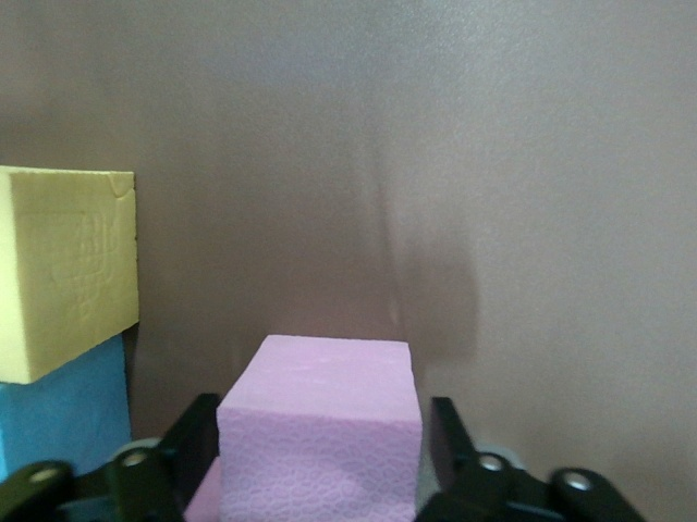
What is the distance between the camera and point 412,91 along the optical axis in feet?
0.515

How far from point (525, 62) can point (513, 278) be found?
0.265 feet

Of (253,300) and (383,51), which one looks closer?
(383,51)

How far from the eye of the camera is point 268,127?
0.534 feet

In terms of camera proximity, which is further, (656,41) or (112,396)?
(112,396)

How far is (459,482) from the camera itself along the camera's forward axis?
0.099 meters

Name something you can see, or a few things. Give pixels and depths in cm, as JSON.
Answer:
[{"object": "pink block", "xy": [317, 430], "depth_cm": 11.9}]

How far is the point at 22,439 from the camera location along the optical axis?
0.133m

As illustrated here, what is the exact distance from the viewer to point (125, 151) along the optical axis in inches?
6.64

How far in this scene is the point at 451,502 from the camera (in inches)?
3.41

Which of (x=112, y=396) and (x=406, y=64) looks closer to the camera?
(x=406, y=64)

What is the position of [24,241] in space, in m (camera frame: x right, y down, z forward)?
(-0.093, -0.007, 0.119)

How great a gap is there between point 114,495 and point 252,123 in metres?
0.128

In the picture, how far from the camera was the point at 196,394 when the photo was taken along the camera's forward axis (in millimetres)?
187

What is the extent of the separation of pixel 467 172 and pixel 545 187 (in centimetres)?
3.0

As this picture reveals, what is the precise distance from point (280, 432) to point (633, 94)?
0.551ft

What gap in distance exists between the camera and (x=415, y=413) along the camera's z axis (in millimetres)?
123

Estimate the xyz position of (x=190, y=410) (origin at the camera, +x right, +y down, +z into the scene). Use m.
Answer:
(-0.053, 0.048, 0.139)
